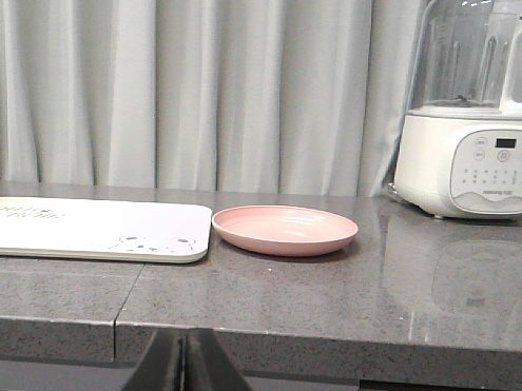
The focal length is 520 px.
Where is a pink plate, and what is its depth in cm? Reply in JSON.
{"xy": [287, 231], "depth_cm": 76.4}
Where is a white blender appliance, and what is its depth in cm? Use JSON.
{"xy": [461, 150], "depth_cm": 81.5}
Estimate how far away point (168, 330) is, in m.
0.47
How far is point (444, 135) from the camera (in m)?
0.84
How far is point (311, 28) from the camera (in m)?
1.00
